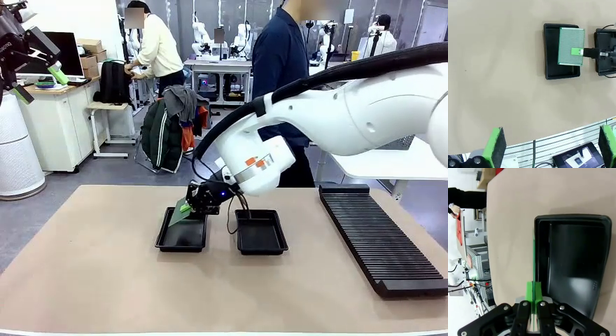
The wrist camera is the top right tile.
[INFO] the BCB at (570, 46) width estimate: 0.078 meters.
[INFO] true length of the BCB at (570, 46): 0.119 meters.
